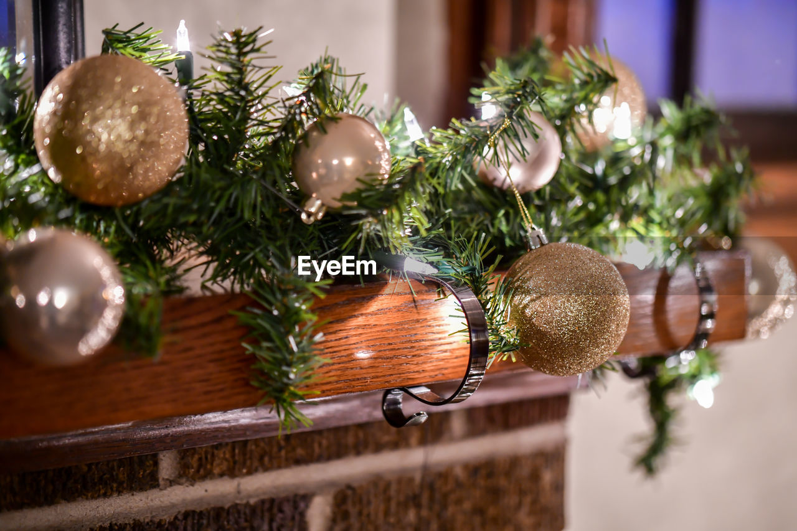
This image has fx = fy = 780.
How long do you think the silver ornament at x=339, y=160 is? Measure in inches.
About 2.5 inches.

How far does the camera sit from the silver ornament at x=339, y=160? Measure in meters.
About 0.425 meters.

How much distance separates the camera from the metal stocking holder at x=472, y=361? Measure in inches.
About 17.9 inches.

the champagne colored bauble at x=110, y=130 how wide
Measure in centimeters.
About 7.8 centimeters.

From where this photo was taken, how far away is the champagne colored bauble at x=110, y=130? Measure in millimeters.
About 392 millimeters.

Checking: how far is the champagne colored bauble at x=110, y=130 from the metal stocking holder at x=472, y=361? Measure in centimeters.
About 23.4 centimeters.

